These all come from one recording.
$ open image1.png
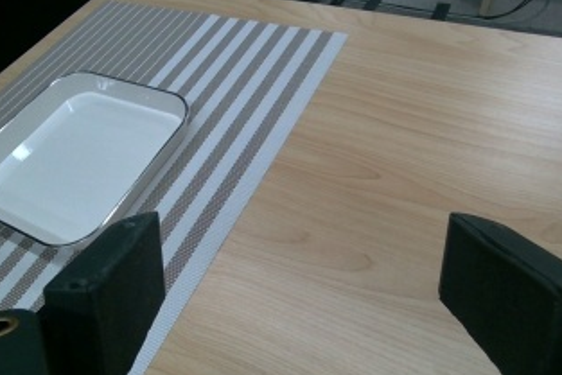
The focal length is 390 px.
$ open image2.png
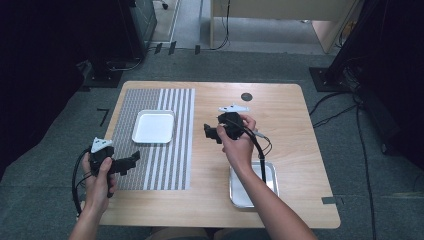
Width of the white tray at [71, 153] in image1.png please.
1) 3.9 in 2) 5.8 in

2

